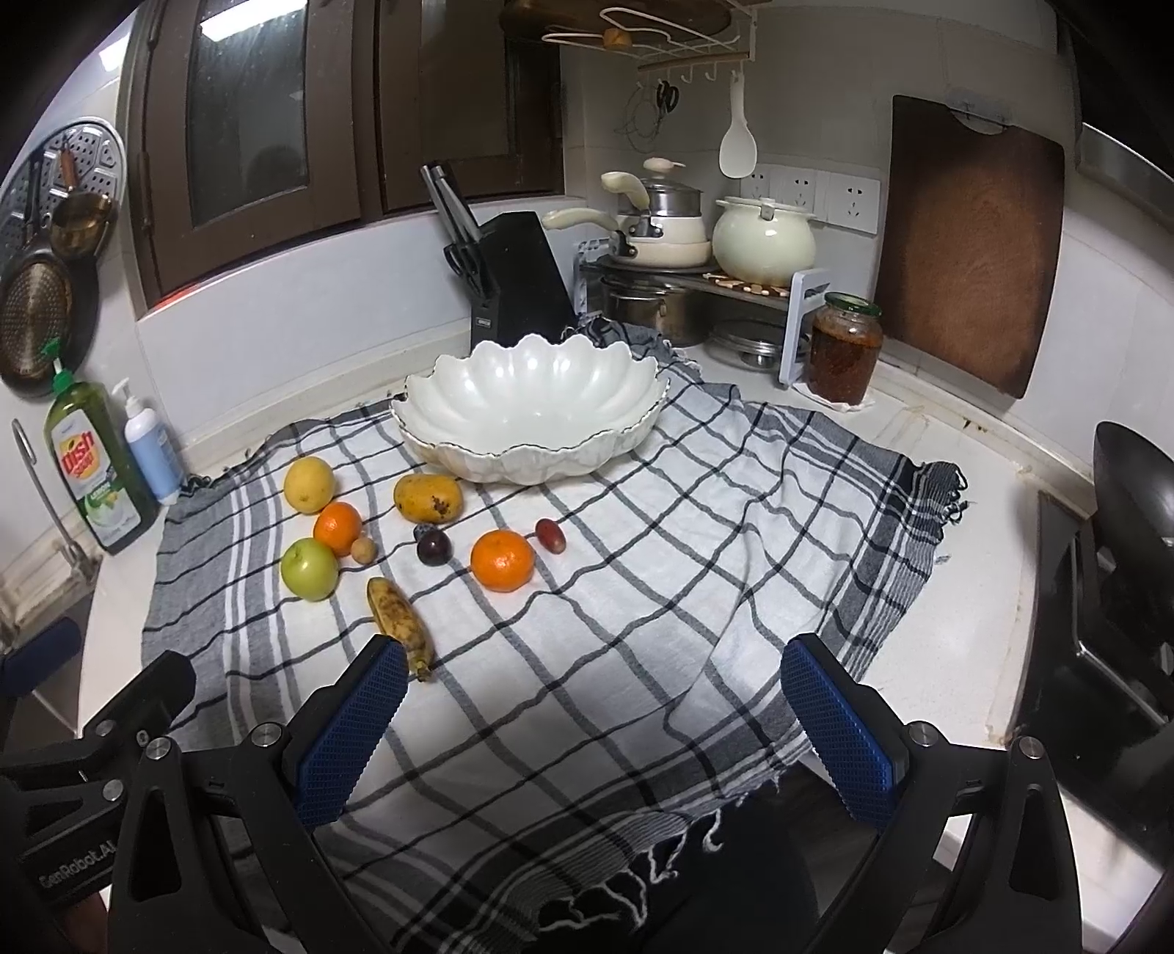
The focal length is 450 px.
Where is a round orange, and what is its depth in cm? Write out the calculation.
Position in the image: (503, 558)
Edge pixels: (469, 560), (533, 560)
Apparent span = 533 - 469 = 64 px
Physical span ≈ 4.6 cm
Depth = focal length * physical span / apparent span = 450 * 4.6 / 64 = 32.3 cm
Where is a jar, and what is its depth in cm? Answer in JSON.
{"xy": [845, 329], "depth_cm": 49.4}
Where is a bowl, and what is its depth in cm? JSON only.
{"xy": [532, 412], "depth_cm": 53.0}
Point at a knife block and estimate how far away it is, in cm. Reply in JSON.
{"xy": [527, 299], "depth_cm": 62.0}
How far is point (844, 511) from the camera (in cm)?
37.8
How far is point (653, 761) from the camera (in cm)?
22.6
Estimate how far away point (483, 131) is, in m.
0.574
